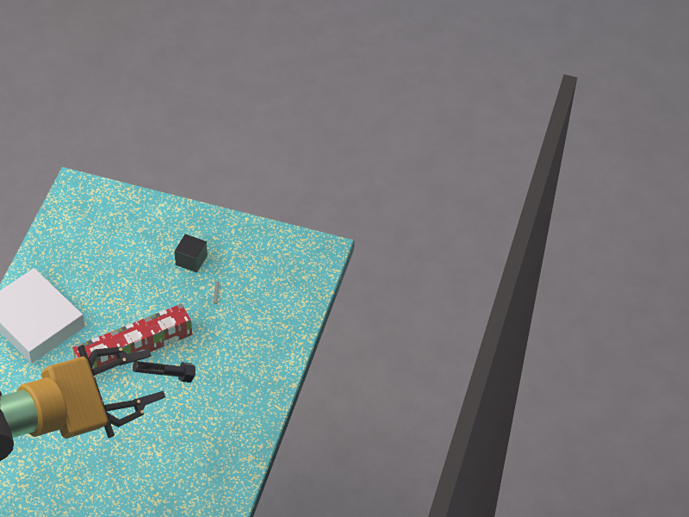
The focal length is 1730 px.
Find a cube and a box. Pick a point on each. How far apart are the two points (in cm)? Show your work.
Cube: pixel (190, 252), depth ≈ 283.4 cm
Box: pixel (36, 315), depth ≈ 275.6 cm
Gap across the image ≈ 25.9 cm
Depth gap = 283.4 - 275.6 = 7.8 cm
Total distance = √(gap across the image² + depth gap²) = √(25.9² + 7.8²) = 27.0 cm
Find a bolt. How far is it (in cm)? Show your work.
Location: (181, 371)
Opposite edges: (134, 363), (195, 373)
Size in the image = √((195 - 134)² + (373 - 363)²) = 62 px
Physical size ≈ 8.9 cm
Distance = focal length · physical size / size in the image = 1730 · 8.9 / 62 = 248.3 cm
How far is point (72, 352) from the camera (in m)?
2.756
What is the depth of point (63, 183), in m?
2.970
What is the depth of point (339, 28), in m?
4.532
